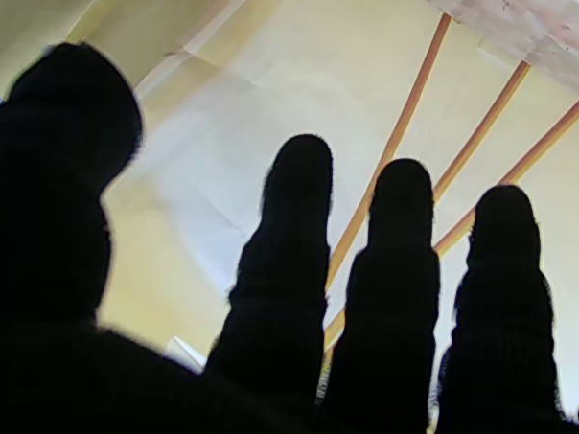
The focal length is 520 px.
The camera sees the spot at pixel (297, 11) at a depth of 59.4 cm.
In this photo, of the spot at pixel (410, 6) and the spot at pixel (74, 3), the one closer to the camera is the spot at pixel (74, 3).
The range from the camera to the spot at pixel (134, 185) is 61.1 cm.
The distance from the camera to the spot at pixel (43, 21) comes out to 37.3 cm.
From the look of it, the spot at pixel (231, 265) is 56.1 cm from the camera.
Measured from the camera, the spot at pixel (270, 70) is 59.8 cm away.
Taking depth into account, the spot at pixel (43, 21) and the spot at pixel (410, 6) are 34.6 cm apart.
